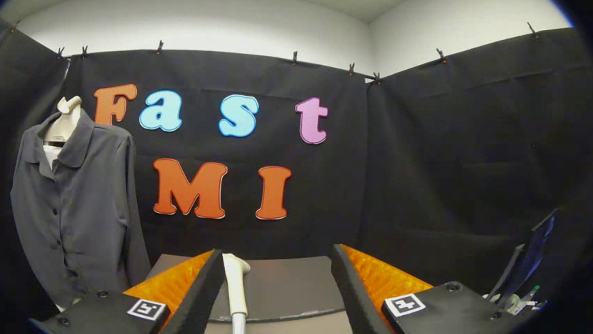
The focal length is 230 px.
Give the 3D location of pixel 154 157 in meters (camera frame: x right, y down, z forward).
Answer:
(-0.746, -0.051, 1.038)

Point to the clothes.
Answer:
(75, 206)

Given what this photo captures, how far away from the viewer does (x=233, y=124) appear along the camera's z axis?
1.16 metres

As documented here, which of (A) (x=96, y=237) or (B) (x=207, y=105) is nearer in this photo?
(A) (x=96, y=237)

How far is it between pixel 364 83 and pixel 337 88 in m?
0.24

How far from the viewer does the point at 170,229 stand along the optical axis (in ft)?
3.54

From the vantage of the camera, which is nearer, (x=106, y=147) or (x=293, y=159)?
(x=106, y=147)

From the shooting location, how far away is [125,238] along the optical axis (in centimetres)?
43.8

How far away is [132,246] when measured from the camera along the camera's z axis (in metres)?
0.46

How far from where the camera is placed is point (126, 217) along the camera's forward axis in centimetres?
43.4

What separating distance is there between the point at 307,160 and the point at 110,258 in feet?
3.62

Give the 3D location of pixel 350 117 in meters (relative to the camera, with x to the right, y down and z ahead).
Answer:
(0.342, -0.351, 1.383)

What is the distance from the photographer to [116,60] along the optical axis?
0.95 metres

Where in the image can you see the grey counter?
[290, 289]

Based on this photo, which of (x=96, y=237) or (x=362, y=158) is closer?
(x=96, y=237)

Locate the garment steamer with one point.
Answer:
(235, 286)

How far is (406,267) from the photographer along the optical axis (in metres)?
1.05

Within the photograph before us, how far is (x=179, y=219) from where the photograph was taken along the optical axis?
1.09 m

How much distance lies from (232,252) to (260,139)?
2.458 feet

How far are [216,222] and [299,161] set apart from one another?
60.2 cm
